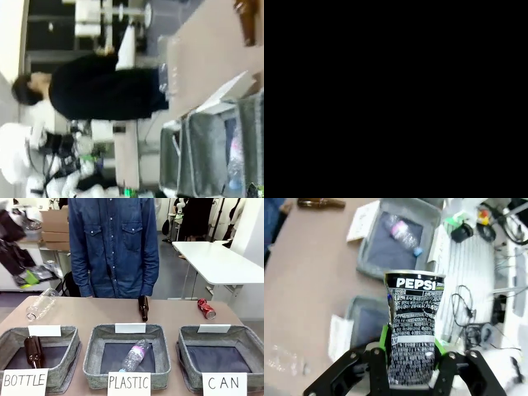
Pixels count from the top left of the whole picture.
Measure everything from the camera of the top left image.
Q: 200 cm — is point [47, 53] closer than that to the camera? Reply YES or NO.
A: NO
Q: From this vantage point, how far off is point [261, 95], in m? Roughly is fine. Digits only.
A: 0.44
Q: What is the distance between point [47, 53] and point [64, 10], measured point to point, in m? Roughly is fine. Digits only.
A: 0.82
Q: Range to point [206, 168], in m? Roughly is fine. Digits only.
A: 0.76
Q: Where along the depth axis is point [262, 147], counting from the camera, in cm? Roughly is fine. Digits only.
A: 45
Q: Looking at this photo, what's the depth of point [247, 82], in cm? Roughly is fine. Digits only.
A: 59
